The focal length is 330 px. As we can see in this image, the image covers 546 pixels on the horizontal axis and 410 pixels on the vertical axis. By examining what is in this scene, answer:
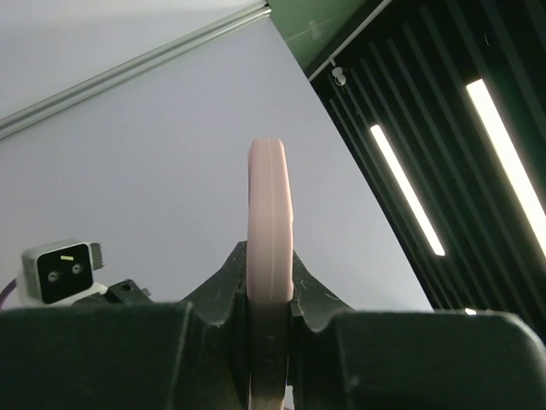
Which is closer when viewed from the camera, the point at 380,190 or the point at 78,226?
the point at 78,226

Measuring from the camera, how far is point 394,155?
8.183ft

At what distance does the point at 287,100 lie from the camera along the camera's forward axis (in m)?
0.870

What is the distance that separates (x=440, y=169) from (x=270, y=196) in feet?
7.791

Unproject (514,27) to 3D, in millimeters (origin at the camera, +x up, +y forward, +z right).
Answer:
(790, 1445, 1051)

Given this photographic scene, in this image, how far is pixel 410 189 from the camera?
2.510 m

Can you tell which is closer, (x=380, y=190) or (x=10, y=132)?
(x=10, y=132)

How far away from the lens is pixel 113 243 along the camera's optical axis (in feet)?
2.505

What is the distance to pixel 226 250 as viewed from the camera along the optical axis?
827 millimetres

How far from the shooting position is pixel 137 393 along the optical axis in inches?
1.17

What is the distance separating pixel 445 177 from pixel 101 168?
6.891 feet

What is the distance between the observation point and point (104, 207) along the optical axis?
2.492ft

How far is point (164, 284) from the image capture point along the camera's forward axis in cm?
79.1

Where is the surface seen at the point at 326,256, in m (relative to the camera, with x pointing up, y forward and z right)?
(-0.129, 0.889, 0.139)

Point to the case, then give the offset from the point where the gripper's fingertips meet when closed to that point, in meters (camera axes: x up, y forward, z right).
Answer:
(270, 205), offset (0.020, -0.055, 0.001)

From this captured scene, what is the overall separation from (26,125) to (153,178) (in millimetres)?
283

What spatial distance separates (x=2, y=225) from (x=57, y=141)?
213 mm

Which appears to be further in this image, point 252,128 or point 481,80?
point 481,80
